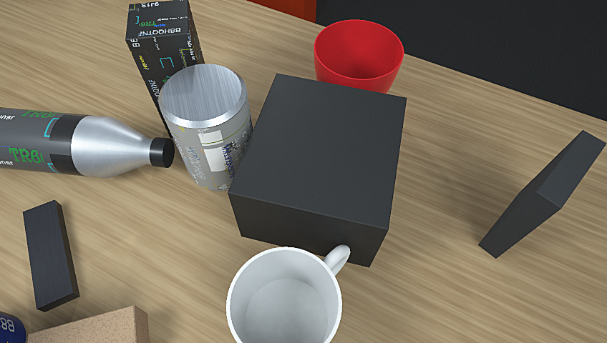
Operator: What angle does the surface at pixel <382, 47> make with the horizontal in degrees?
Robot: Roughly 83 deg
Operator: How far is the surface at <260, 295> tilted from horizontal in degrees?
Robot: Roughly 1 deg
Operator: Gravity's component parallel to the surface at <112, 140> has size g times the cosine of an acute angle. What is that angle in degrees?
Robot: Roughly 61 deg
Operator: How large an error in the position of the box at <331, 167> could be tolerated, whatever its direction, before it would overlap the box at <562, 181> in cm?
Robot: Roughly 9.8cm
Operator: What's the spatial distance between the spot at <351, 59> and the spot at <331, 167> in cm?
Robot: Roughly 19.7cm
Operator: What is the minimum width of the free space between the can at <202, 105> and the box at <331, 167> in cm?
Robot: Roughly 0.9cm
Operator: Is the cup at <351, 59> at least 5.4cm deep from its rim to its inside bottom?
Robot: Yes
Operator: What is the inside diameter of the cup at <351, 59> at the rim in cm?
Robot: Roughly 8.9cm
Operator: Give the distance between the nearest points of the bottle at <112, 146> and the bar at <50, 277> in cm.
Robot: Roughly 2.6cm
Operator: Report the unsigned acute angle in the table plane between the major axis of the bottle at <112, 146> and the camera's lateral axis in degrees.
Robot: Roughly 6 deg
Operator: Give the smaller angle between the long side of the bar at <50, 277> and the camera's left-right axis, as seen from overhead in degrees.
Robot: Roughly 63 deg
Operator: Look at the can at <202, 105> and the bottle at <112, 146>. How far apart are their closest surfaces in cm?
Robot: Roughly 1.0cm
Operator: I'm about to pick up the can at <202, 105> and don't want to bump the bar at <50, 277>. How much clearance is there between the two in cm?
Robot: Roughly 12.6cm
